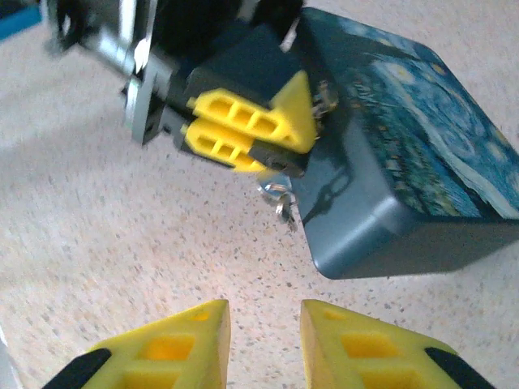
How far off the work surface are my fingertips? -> 142 millimetres
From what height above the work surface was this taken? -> 239 millimetres
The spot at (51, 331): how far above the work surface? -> 0 millimetres
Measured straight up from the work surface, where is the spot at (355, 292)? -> 0 millimetres
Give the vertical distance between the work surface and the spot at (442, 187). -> 100 millimetres
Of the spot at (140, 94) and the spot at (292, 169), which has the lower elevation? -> the spot at (292, 169)
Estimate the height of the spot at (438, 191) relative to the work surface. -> 103 millimetres
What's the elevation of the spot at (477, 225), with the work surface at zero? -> 92 millimetres
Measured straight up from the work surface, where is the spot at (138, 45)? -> 161 millimetres
